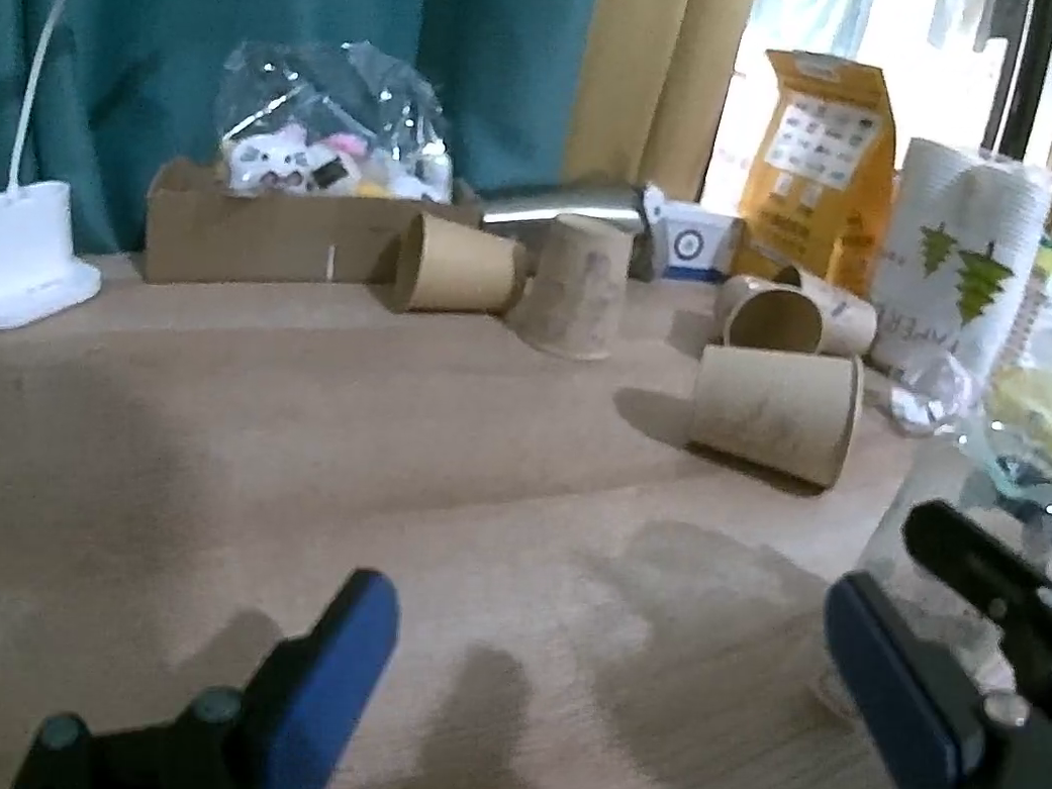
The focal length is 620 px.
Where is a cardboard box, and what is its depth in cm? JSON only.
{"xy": [204, 231], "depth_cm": 35.6}
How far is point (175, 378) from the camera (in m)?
0.271
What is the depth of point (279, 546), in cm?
20.3
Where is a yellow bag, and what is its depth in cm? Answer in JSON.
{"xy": [816, 204], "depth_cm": 53.3}
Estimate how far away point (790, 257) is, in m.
0.570
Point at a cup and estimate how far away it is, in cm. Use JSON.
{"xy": [771, 409], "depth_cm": 31.8}
